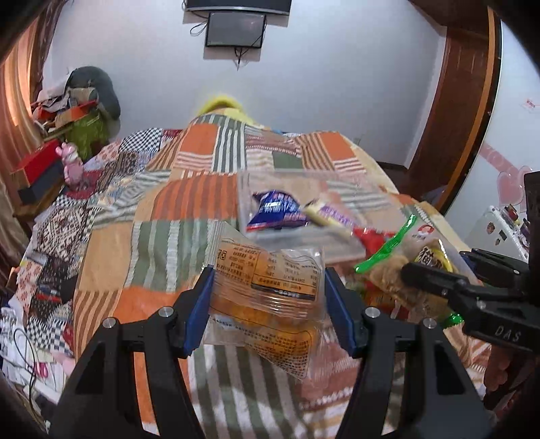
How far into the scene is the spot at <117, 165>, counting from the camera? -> I'd estimate 0.77 m.
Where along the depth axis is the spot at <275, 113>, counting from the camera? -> About 1.55 m from the camera.
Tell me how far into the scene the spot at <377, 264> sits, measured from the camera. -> Looks like 0.15 m.
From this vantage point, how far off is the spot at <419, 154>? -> The spot at <419, 154> sits about 1.88 m away.
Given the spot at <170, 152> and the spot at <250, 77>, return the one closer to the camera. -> That would be the spot at <170, 152>.
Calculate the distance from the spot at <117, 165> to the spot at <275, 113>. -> Just about 1.26 m.
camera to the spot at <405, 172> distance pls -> It's 2.16 m away.
